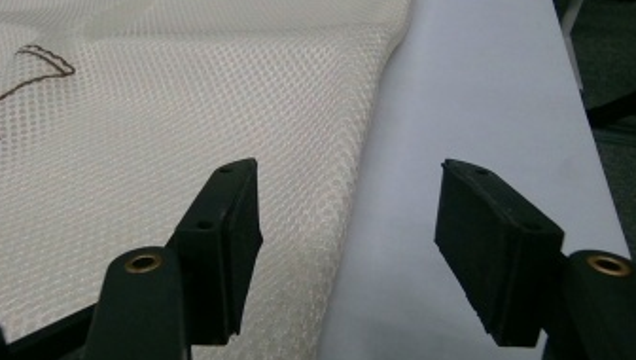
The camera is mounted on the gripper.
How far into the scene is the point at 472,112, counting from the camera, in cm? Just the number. 19.5
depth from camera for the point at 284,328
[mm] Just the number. 124
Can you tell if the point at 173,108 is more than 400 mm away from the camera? no
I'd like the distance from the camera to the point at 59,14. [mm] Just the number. 293
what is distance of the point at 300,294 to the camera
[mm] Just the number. 132
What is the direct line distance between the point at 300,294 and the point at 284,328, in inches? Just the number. 0.5
